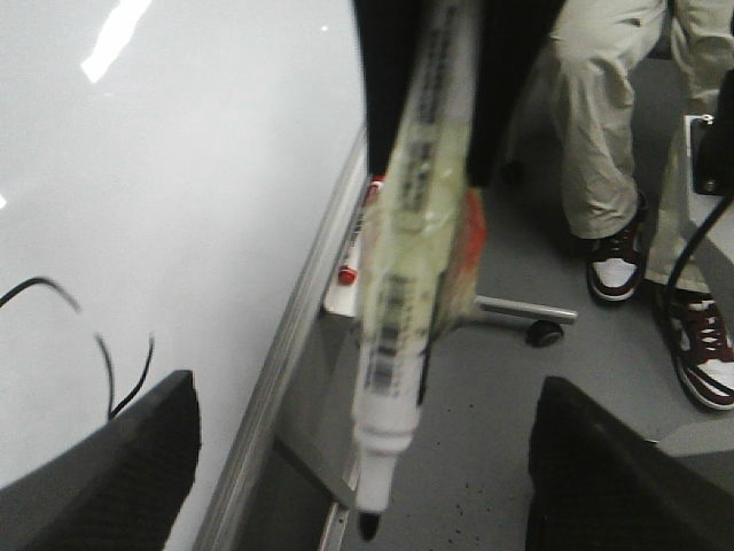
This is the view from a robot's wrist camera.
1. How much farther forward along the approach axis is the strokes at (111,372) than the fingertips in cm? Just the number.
11.9
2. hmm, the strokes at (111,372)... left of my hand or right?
left
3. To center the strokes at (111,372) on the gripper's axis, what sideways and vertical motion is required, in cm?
left 11.0, down 6.4
